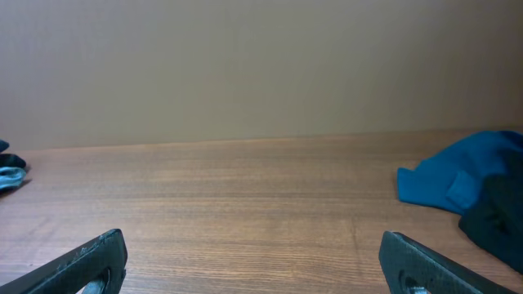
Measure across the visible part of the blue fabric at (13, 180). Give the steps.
True size ≈ 4.4 cm
Edges: (13, 167), (13, 188)
Size in pixels = 188 - 167 = 21 px
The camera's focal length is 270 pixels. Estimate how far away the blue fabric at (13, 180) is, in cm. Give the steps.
Depth = focal length * true size / size in pixels = 270 * 4.4 / 21 = 56.6 cm
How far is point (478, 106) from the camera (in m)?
0.552
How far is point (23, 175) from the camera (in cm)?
55.1
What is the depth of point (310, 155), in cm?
53.6
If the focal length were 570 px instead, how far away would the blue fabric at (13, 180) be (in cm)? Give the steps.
Depth = focal length * true size / size in pixels = 570 * 4.4 / 21 = 119.4 cm
